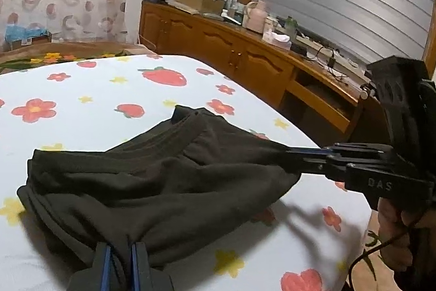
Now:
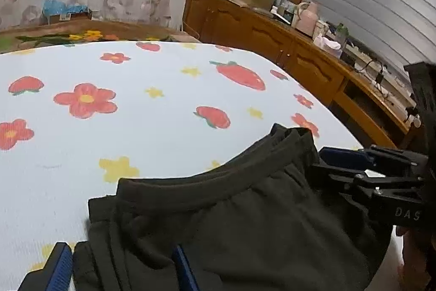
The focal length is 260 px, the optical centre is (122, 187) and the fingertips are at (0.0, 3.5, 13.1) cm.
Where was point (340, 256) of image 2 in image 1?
[251, 202]
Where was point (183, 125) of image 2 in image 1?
[106, 119]
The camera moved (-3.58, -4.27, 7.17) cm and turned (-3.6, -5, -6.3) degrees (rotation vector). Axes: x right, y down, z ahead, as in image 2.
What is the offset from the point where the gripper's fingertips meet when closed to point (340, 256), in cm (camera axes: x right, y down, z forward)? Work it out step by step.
Same point in image 1: (251, 202)
Lens distortion: too large to triangulate
Estimated depth ≈ 12.9 cm
Right of the camera ≈ 15.2 cm
Down from the camera ≈ 4.9 cm
From the fingertips = (right, down, depth) − fingertips = (15.2, 4.9, 12.9) − (0.0, 3.5, 13.1) = (15.2, 1.4, -0.2) cm
Between the fingers? no
